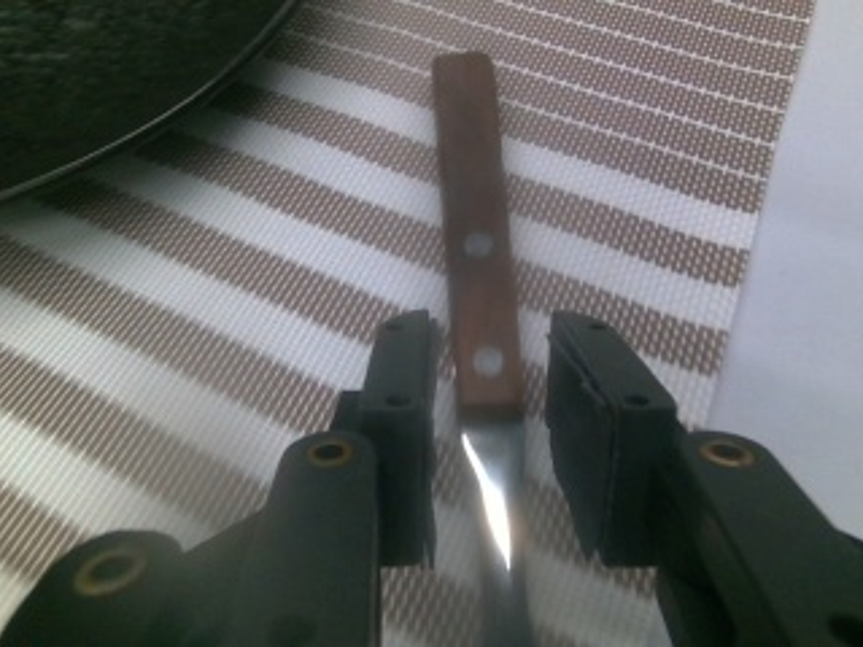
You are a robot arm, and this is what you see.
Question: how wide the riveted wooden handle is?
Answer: 0.014 m

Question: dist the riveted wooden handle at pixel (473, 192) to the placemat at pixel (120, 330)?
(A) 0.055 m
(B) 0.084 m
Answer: B

